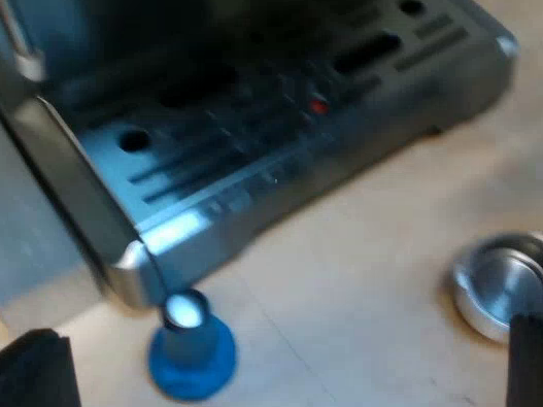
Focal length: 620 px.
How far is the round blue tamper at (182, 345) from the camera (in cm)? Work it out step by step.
Actual span ≈ 4.6 cm
Endpoints: (150, 345), (234, 345)
Span in pixels = 234 - 150 = 84 px
Distance from the camera = focal length · actual span / span in pixels = 620 · 4.6 / 84 = 34.0 cm
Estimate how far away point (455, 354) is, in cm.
37.3
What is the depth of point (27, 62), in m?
0.35
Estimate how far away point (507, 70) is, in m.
0.44
